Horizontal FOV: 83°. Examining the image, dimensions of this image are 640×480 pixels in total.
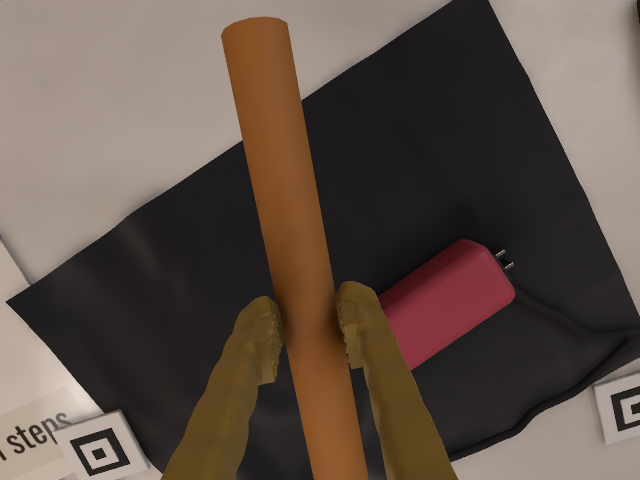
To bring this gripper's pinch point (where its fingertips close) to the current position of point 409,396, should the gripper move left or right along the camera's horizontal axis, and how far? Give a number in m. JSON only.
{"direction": "right", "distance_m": 0.027}

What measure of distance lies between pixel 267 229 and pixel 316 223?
21mm

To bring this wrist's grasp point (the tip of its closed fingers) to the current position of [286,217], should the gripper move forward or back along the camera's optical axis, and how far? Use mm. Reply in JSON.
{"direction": "back", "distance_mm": 20}

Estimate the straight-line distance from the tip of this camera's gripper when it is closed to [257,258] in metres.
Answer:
0.15

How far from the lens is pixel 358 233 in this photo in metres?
0.31

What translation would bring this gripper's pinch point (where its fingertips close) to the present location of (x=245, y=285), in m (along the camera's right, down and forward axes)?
(-0.060, 0.003, 0.143)

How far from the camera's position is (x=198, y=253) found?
305 mm

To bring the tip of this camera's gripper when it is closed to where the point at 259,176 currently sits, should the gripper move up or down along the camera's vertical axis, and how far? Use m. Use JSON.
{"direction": "up", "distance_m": 0.062}

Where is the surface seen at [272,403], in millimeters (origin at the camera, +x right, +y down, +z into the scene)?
(-44, 150, 332)

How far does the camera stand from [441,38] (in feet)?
0.92

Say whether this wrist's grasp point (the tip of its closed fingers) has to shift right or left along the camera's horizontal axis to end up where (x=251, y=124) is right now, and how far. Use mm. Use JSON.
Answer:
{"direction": "left", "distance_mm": 23}

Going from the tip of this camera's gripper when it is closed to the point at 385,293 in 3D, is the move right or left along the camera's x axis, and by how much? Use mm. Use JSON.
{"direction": "right", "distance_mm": 60}

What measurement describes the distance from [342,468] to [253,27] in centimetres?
19.5

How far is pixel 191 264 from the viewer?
30.5 centimetres

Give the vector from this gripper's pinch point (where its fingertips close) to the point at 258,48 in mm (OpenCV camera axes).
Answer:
(-19, -109, -32)

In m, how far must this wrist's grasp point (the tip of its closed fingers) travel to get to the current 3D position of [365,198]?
0.15

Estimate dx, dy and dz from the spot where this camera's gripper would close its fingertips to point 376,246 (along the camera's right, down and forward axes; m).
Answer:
(0.053, -0.030, 0.141)

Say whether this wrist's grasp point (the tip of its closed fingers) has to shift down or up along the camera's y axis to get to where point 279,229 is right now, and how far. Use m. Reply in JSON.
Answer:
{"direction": "up", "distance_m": 0.040}

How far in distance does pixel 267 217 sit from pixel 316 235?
2.2 cm

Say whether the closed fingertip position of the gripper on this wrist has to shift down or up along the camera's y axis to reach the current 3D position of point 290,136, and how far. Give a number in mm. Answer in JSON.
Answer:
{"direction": "up", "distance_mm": 77}
